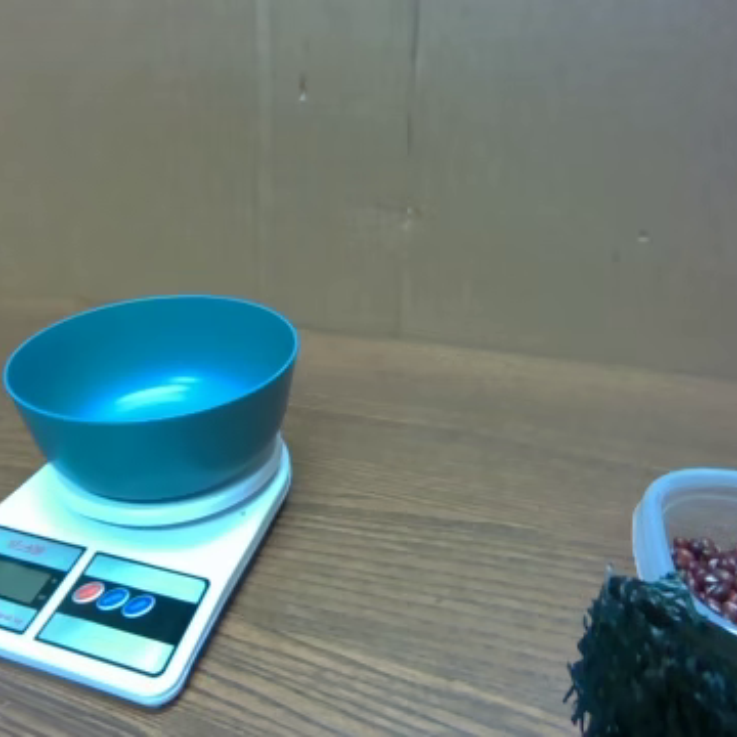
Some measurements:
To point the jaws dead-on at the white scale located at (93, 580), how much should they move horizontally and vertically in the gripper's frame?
91mm to the left / 166mm down

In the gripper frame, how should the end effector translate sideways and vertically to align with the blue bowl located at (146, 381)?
90mm to the left / 131mm down

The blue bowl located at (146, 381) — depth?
464mm

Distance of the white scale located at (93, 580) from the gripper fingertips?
265mm

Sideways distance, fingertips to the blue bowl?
90mm to the left

